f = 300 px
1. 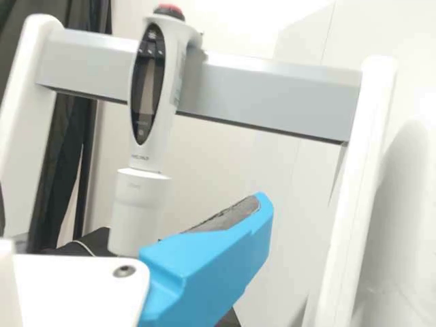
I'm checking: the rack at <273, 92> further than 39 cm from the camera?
No
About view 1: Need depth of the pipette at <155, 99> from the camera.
20.3 cm
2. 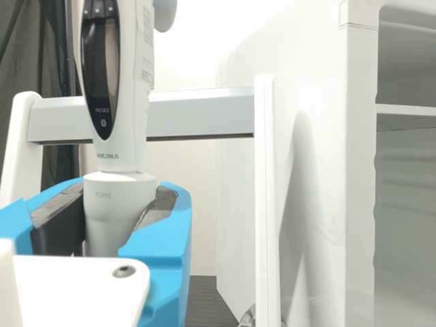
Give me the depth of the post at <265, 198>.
26.6 cm
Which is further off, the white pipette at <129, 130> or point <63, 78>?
Point <63, 78>
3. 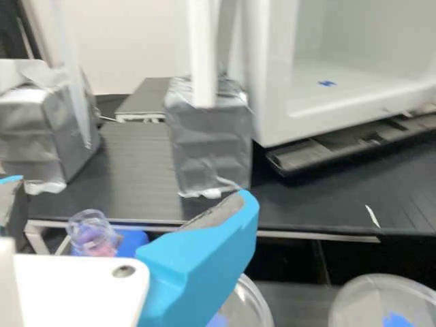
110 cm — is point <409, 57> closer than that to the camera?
Yes
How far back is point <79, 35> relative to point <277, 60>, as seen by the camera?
84.4 cm
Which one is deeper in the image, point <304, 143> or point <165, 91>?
Point <165, 91>
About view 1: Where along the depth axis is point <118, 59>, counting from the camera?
23.6 cm
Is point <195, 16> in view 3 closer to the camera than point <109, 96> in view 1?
No
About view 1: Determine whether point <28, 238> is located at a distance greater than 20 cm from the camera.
Yes
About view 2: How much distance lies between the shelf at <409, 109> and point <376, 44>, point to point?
8.4 cm
